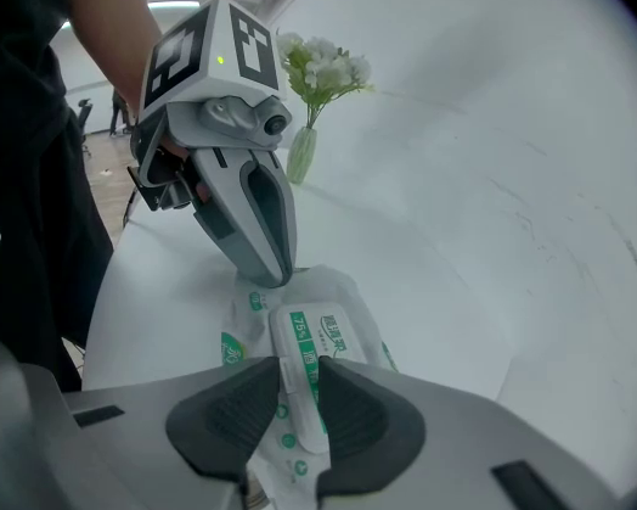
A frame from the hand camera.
Q: I want the one farther from the camera, the spot at pixel (x=190, y=255) or the lid at (x=319, y=336).
A: The spot at pixel (x=190, y=255)
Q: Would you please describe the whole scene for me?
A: A person in dark clothing stands at the left beside a white table, holding a gripper device with black-and-white square markers on it. The gripper carrying the camera reaches in from the bottom, towards a soft white and green package with a white plastic lid. Further back on the table, there is a vase of white flowers.
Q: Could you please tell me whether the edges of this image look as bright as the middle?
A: No, some corners are darker.
Q: What's the camera-distance offset of the spot at pixel (x=306, y=262) beyond the spot at pixel (x=229, y=174)?
A: 6.4 in
Q: How far from the camera would you say the spot at pixel (x=336, y=122) is?
A: 30.1 in
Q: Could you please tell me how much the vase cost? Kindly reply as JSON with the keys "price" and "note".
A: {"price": null, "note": "The price can't be told from the photo."}
Q: what depth is the spot at pixel (x=285, y=318) at
A: 5.2 in
